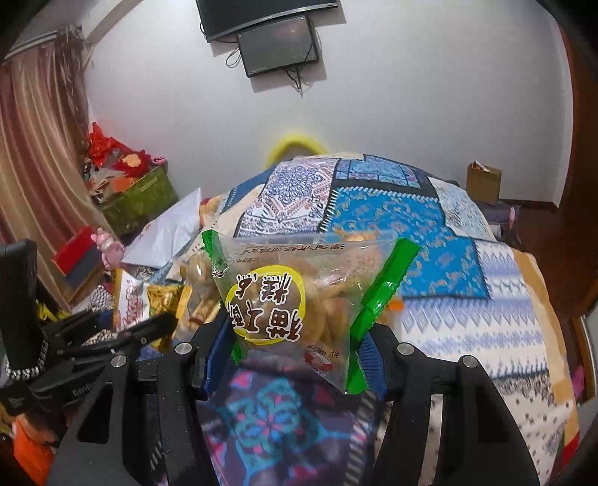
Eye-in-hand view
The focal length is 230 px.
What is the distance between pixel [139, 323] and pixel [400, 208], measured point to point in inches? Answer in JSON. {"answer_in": 16.9}
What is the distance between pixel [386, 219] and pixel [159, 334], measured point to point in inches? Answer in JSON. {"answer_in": 14.5}
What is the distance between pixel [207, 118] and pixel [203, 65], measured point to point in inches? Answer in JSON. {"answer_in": 14.2}
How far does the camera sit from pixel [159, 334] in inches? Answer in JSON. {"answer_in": 5.7}
